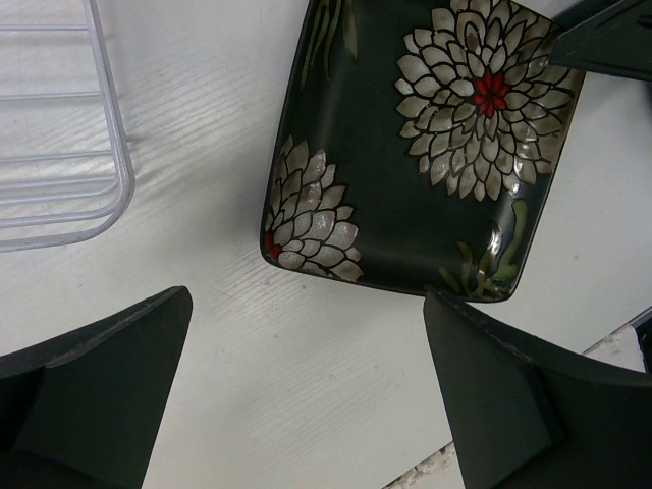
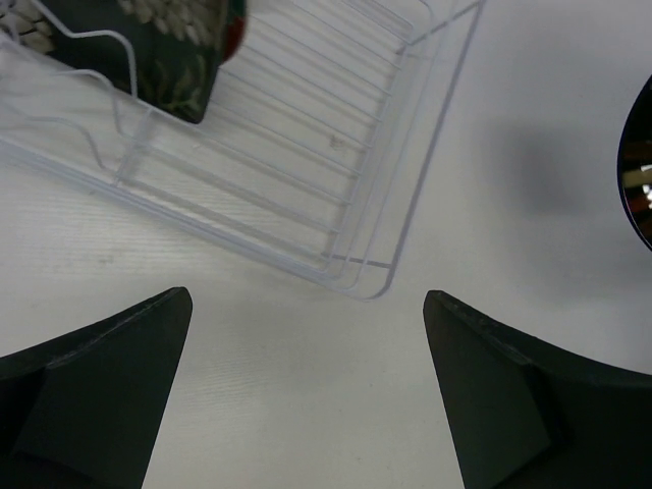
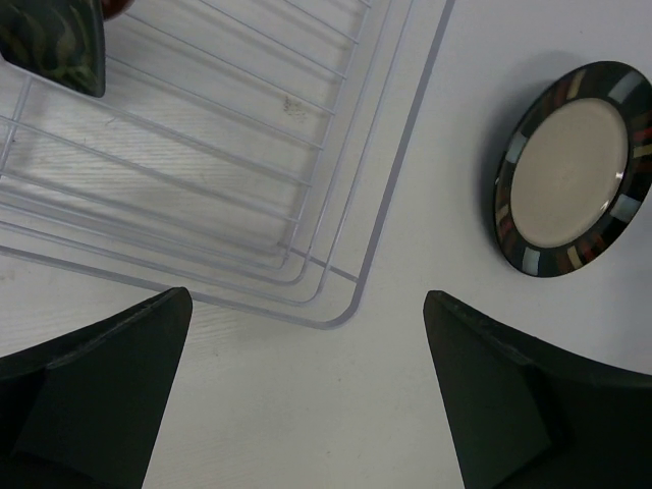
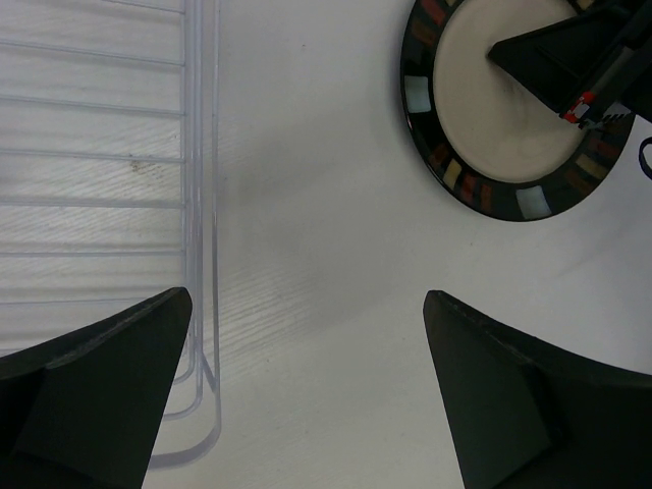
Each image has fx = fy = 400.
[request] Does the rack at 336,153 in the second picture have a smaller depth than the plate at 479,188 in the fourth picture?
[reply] no
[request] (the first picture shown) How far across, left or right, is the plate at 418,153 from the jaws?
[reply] right: 7 centimetres
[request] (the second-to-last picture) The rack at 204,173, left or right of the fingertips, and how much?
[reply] left: 8 centimetres
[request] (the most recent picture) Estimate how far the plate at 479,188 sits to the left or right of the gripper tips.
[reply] right: 13 centimetres
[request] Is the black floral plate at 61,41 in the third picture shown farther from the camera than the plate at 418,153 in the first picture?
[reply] no
